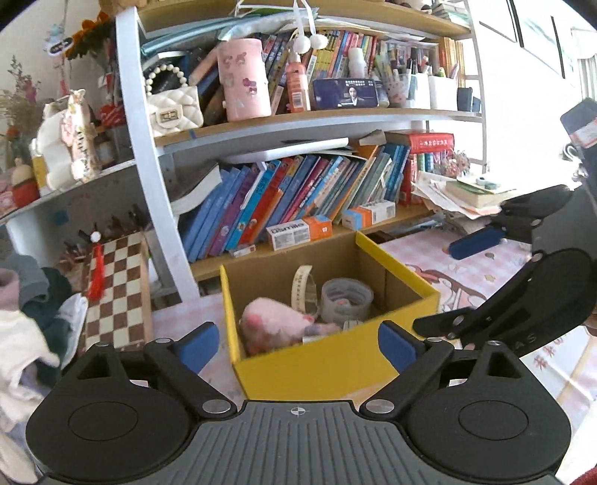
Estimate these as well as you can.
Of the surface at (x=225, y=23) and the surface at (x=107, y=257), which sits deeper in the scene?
the surface at (x=107, y=257)
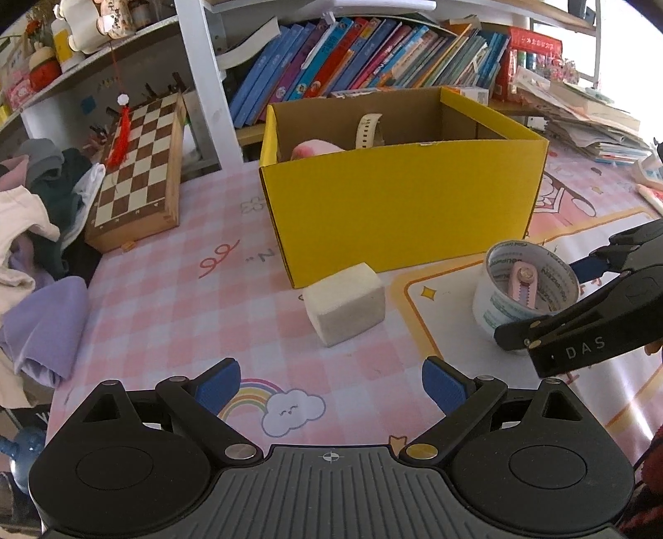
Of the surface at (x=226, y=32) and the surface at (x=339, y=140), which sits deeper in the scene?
the surface at (x=226, y=32)
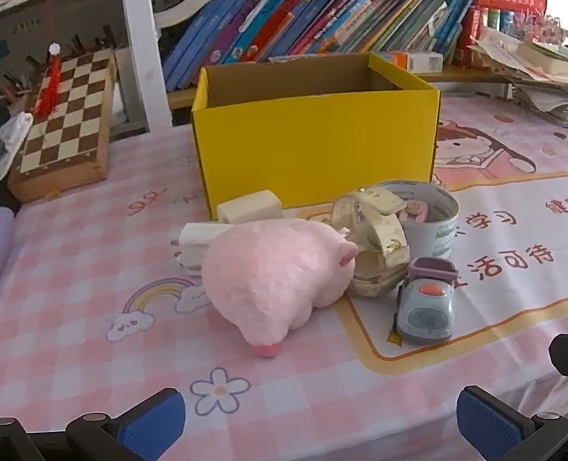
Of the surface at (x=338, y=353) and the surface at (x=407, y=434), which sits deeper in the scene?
the surface at (x=338, y=353)
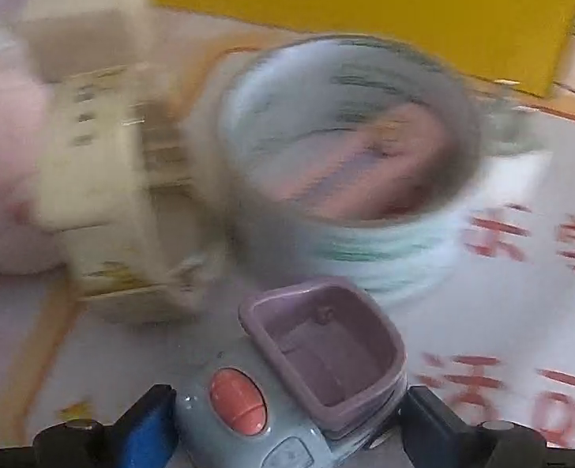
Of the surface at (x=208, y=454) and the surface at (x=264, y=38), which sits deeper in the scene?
the surface at (x=264, y=38)
